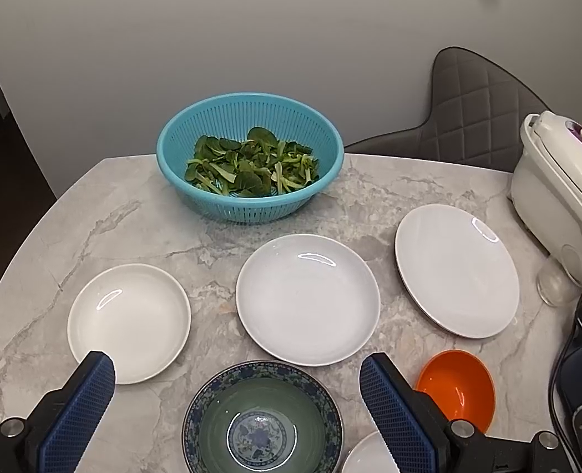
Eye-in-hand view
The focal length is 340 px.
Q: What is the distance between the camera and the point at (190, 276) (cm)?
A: approximately 42.0 centimetres
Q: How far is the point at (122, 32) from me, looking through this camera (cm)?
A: approximately 69.0 centimetres
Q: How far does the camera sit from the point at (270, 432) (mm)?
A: approximately 319 millimetres
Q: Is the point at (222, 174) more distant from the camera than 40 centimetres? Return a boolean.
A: true
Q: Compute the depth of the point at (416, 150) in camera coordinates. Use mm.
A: approximately 1091 millimetres
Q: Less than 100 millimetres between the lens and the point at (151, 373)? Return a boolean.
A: false
